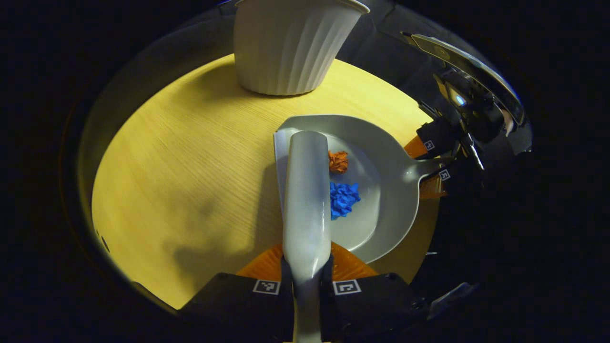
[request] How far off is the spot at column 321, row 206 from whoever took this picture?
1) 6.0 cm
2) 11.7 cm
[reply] 2)
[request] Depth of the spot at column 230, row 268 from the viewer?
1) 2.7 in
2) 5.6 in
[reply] 2)
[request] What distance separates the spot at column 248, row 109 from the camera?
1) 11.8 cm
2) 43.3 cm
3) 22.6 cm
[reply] 3)
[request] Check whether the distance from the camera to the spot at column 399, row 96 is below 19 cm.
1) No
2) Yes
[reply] 1)
